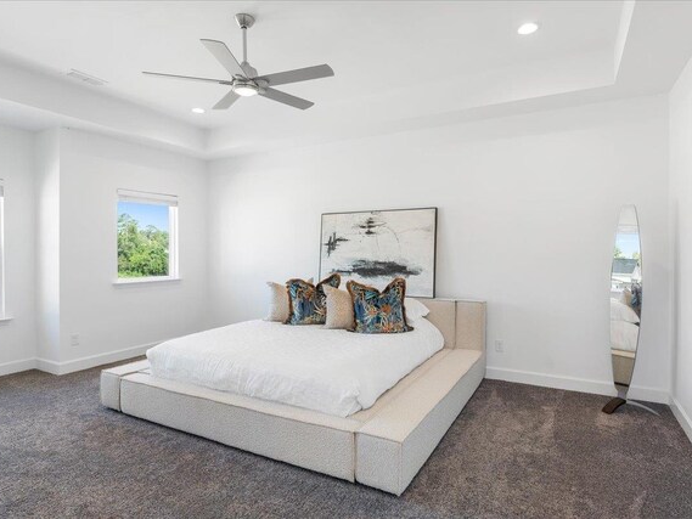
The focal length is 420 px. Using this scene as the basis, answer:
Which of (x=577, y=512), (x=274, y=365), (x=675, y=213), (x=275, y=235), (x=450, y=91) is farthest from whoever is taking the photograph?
(x=275, y=235)

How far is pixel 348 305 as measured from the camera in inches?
152

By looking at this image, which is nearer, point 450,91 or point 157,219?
point 450,91

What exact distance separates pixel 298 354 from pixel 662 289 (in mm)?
2976

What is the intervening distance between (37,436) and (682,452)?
4196mm

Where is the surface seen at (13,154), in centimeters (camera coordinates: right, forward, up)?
(-339, 431, 107)

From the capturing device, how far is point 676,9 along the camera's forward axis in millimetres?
2230

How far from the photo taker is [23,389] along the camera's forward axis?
3.81 metres

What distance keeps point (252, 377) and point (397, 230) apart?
7.84ft

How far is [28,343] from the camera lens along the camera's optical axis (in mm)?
4452

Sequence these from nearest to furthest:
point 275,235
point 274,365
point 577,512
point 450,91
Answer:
point 577,512
point 274,365
point 450,91
point 275,235

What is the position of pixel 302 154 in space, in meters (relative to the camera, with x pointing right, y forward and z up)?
(-0.54, 5.15, 1.29)

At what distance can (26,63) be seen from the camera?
352 centimetres

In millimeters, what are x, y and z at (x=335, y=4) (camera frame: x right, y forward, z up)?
(-69, 2673, 1637)

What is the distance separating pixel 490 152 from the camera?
4044 mm

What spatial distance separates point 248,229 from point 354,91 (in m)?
2.36

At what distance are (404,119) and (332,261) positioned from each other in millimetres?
1760

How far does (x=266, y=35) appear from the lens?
3.06m

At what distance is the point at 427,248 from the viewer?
169 inches

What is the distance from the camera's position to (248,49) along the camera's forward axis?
325cm

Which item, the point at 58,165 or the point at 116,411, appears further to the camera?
the point at 58,165

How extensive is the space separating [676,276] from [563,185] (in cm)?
114

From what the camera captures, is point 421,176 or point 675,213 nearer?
point 675,213
